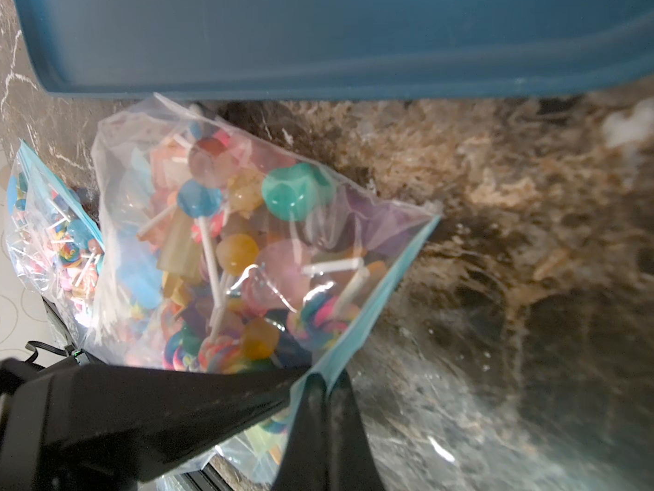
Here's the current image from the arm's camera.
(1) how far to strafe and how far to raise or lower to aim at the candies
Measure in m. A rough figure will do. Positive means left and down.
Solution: (0.03, -0.02)
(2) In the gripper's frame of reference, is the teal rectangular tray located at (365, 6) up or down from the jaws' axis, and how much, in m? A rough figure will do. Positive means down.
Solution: -0.10
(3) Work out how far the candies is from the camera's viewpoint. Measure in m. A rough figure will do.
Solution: 0.11
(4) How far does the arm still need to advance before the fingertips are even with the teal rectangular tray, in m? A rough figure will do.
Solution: 0.03
